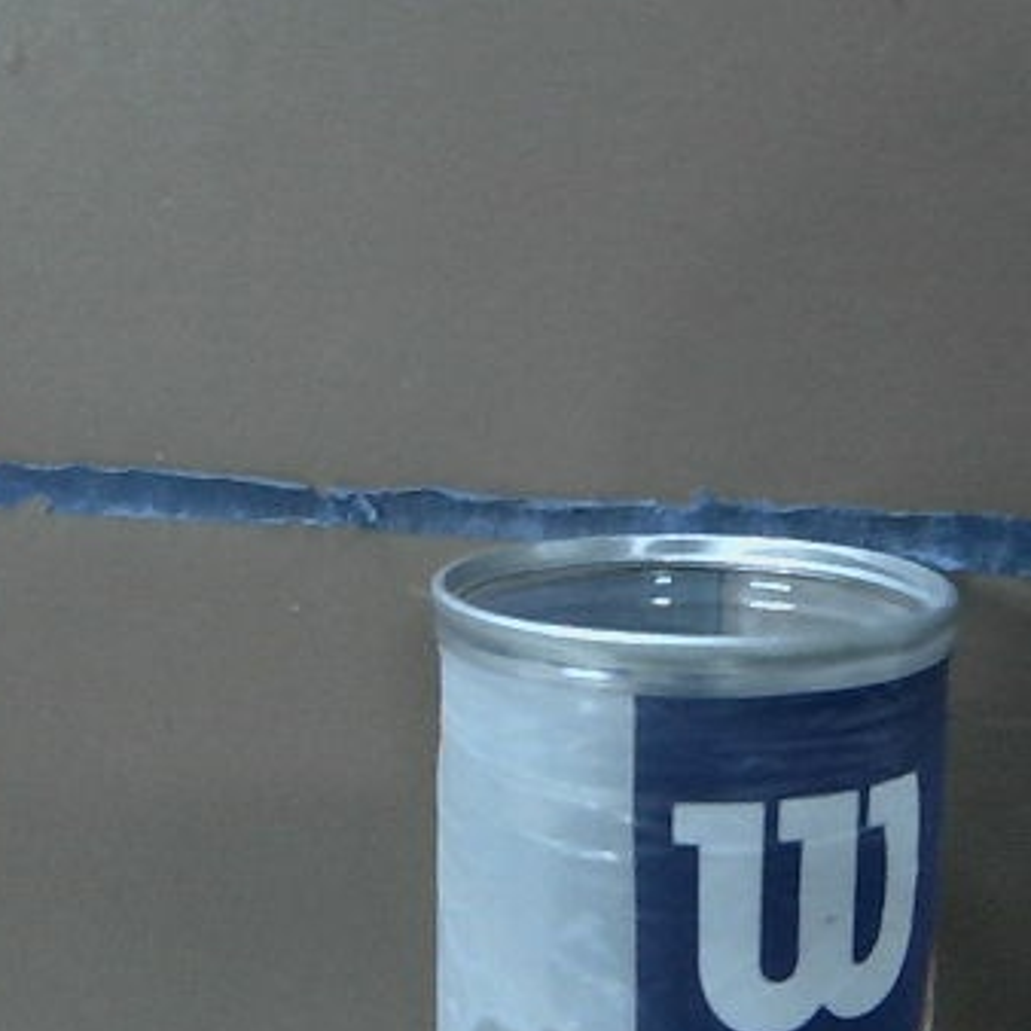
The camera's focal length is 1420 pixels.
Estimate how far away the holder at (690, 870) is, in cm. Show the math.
True size ≈ 6.8 cm
Edge pixels: (437, 864), (937, 864)
Size in pixels = 937 - 437 = 500 px
Distance from the camera = focal length * true size / size in pixels = 1420 * 6.8 / 500 = 19.3 cm
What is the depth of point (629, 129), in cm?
24.2
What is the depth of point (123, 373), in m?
0.27
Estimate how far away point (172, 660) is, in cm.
27.1
